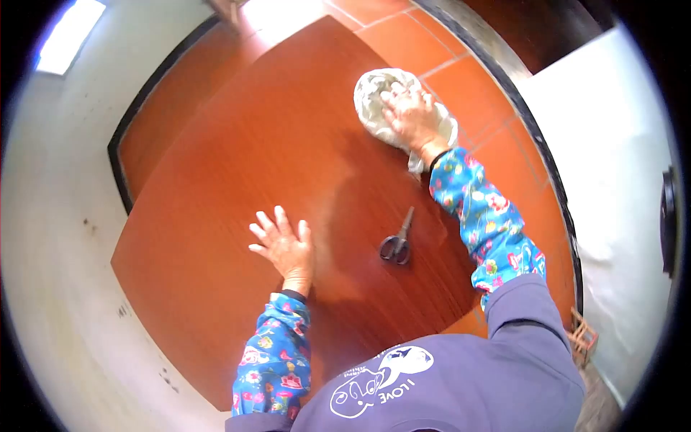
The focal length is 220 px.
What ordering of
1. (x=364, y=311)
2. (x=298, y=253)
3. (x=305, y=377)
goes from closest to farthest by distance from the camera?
(x=305, y=377) → (x=298, y=253) → (x=364, y=311)

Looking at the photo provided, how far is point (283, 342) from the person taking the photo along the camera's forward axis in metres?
0.311

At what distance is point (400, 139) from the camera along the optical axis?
38.5 cm

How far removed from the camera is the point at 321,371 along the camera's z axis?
50.7cm

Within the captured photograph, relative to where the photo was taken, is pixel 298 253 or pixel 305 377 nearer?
pixel 305 377

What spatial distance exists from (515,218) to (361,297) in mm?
340

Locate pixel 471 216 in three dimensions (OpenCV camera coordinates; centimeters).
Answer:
(19.0, -0.7, 27.4)

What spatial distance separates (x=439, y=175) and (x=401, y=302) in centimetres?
27.8

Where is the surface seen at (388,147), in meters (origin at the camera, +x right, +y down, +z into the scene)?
(0.101, -0.145, 0.411)

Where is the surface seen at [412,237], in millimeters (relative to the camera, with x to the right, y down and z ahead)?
(149, 30, 426)

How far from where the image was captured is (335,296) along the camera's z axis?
0.466m

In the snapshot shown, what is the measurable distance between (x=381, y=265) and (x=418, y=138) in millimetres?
255

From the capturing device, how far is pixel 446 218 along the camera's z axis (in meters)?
0.420

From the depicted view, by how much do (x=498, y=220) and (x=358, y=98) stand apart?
1.097 ft

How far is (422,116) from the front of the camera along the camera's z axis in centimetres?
34.0

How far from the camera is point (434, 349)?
22.4 cm

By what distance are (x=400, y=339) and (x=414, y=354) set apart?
26.2cm

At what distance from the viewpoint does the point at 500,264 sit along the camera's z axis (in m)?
0.213

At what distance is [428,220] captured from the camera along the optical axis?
0.421 m

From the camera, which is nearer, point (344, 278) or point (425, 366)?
point (425, 366)

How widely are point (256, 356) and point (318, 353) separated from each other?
0.277 meters

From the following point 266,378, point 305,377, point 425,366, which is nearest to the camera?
point 425,366
